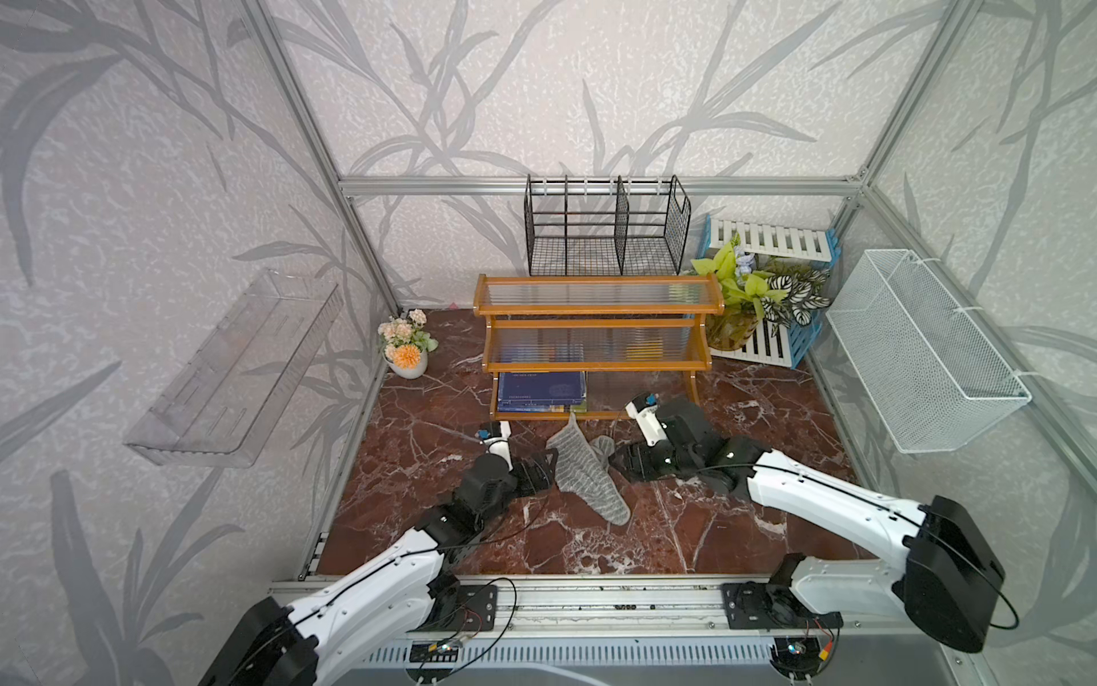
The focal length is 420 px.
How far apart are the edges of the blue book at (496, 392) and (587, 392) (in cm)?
21.6
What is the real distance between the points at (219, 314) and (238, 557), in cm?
41.3
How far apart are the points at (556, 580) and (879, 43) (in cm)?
116.5
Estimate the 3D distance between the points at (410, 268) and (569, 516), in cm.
77.7
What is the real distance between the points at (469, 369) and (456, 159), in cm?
50.1
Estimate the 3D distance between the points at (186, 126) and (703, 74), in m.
0.86
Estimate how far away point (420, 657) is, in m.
0.73
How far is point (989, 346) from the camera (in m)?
0.66
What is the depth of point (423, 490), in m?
0.90
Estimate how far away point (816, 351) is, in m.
1.19
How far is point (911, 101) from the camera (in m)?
0.81
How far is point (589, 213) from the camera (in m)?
1.05
